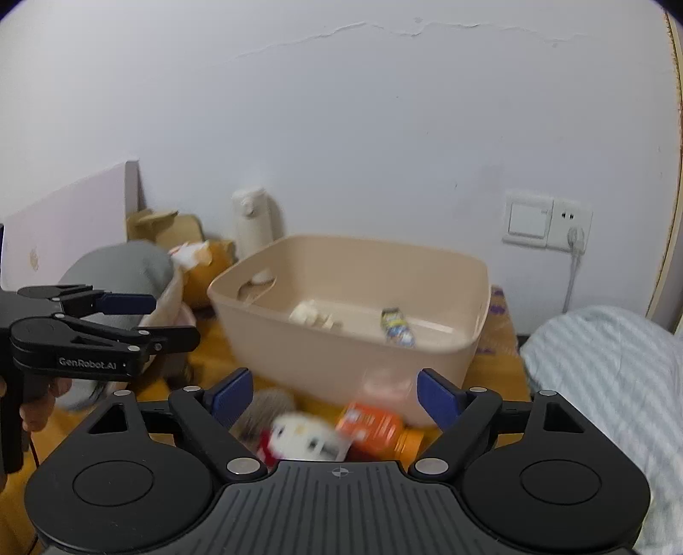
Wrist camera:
Q1. How far does the spot at pixel 189,291 lie from the point of view of this shot, in centimetres? A rough figure will do.
A1. 49

Q2. Find the distance between the spot at pixel 453,354 and the camera. Measure in centimetres. A rough figure will do.
A2. 23

Q3. Less than 50 centimeters between the lens and the spot at pixel 515,396? Reply YES or NO.
A3. YES

Q4. Which sits in front relative to the camera, the spot at pixel 202,414 or the spot at pixel 265,349?
A4. spot at pixel 202,414

Q5. Need the camera-distance difference: the spot at pixel 600,272 minus the spot at pixel 341,444. Measure in centimetres. A rough figure will do.
A5. 23

